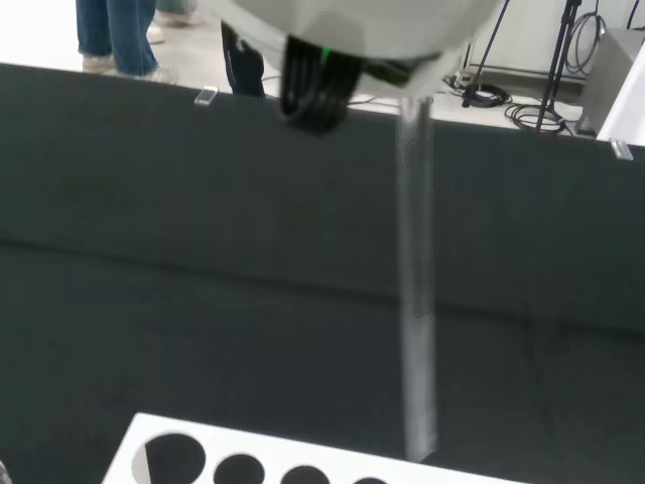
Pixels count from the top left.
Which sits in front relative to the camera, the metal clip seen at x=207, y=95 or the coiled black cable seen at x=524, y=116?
the metal clip
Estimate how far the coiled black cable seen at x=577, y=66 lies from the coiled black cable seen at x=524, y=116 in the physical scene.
32cm
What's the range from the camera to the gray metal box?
208cm
